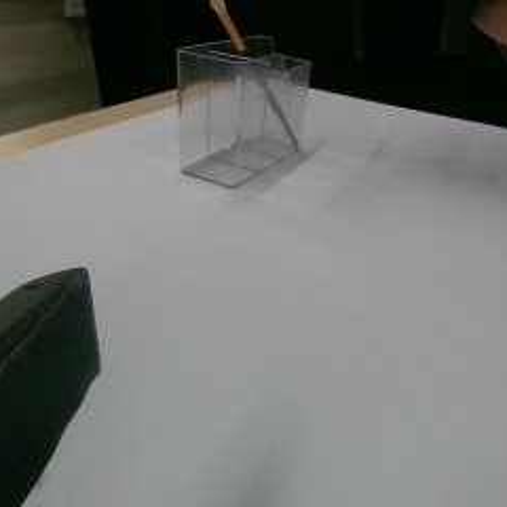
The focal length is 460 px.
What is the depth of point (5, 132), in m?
1.50
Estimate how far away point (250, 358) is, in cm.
22.6
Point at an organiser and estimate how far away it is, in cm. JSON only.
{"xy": [241, 117], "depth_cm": 35.1}
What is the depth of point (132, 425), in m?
0.19
